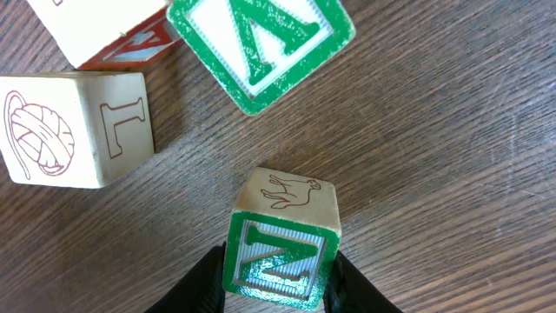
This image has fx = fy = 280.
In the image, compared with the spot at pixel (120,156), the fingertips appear lower.
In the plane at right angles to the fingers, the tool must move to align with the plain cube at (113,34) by 1 inch to the left and 3 inches up.
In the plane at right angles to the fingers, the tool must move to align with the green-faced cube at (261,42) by 0 inches to the left and 3 inches up.
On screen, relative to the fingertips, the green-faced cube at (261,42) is higher.
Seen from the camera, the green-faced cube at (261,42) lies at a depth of 2 inches.
